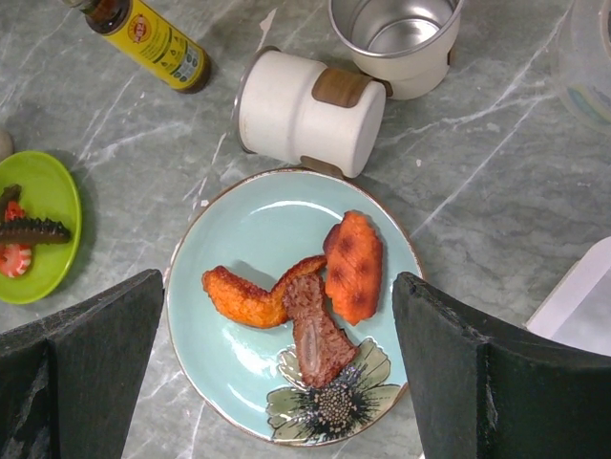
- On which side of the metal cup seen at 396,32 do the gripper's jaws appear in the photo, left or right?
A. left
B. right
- A
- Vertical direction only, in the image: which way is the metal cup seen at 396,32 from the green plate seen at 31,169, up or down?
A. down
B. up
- B
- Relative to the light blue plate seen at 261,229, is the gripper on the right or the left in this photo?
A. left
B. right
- B
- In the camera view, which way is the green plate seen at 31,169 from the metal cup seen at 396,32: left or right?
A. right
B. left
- B
